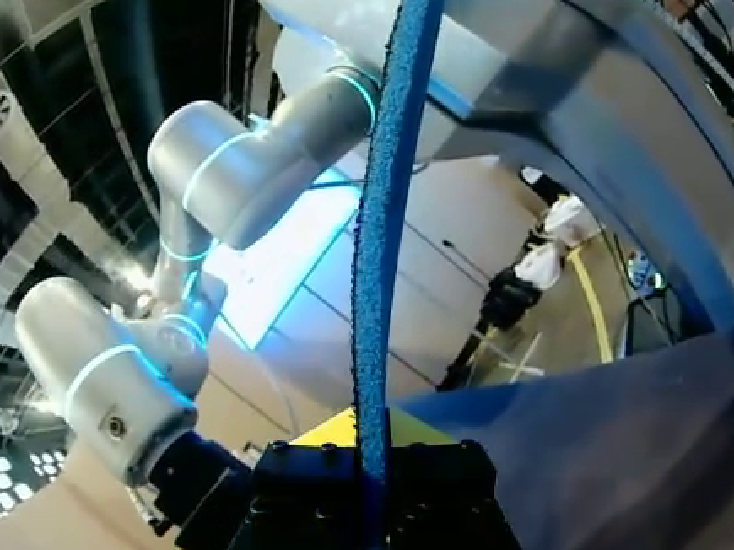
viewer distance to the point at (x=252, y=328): 72 inches.
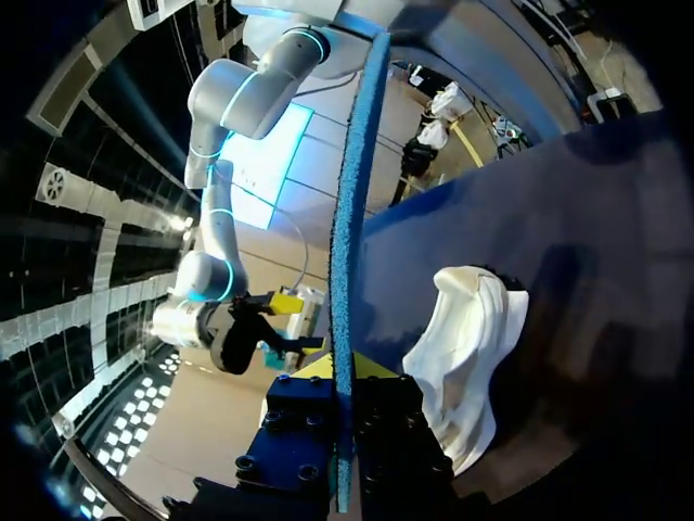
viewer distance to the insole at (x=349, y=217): 3 inches.
